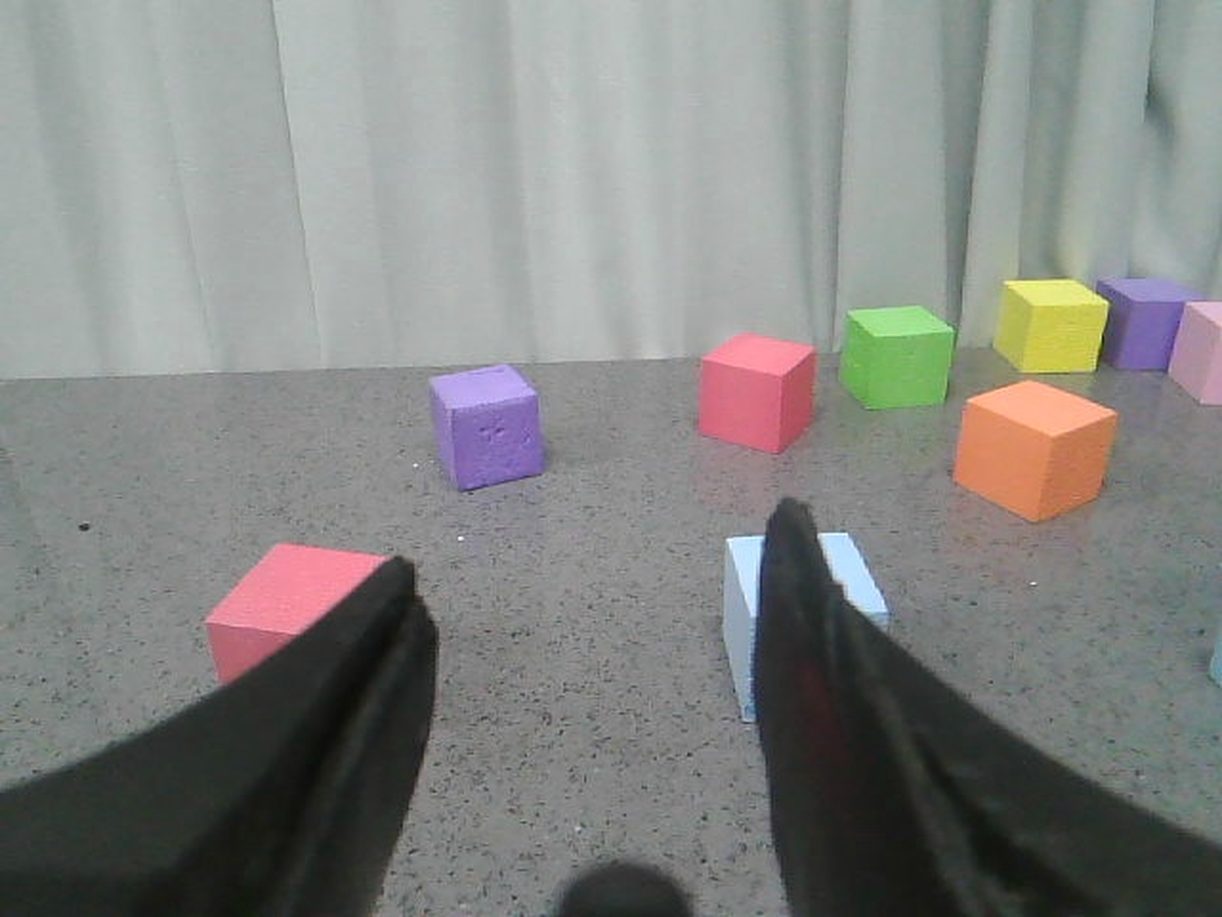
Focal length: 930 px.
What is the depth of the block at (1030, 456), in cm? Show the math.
Actual span: about 8.3 cm
Endpoints: (1016, 513), (1048, 387)
Apparent span = sqrt((1048 - 1016)^2 + (513 - 387)^2) = 130 px
Depth = focal length * actual span / apparent span = 930 * 8.3 / 130 = 59.4 cm
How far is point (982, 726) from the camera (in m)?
0.080
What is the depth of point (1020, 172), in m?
0.758
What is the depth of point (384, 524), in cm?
58.4
